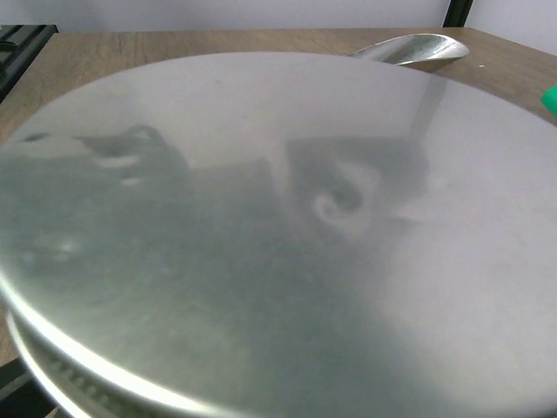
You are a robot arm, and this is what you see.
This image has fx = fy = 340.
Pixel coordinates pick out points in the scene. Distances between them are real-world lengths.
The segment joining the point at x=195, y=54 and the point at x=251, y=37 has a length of 12 centimetres.
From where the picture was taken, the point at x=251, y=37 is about 50 centimetres away.
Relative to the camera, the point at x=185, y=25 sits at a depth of 55 centimetres.
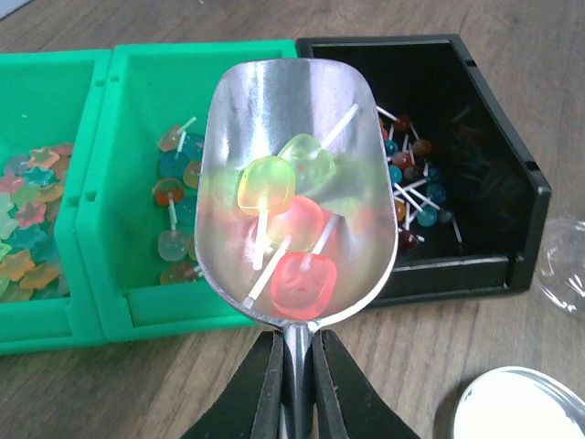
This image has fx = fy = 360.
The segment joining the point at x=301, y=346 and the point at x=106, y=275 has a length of 13 centimetres.
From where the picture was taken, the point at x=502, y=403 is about 20 centimetres away.
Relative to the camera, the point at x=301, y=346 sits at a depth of 8 centimetres.
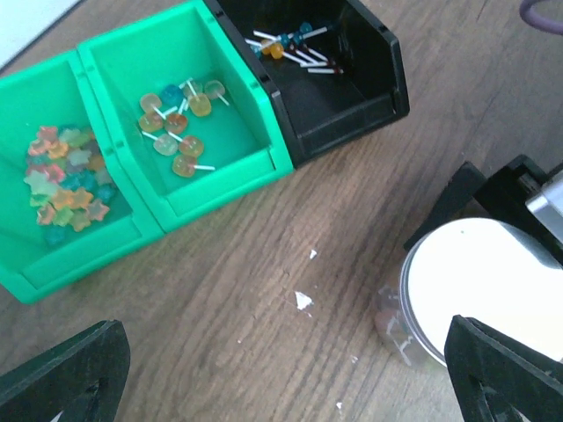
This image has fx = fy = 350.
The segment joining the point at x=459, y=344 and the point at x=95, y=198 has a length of 33 centimetres.
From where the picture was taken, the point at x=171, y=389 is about 26 centimetres away.
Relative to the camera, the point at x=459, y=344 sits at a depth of 9 centimetres.
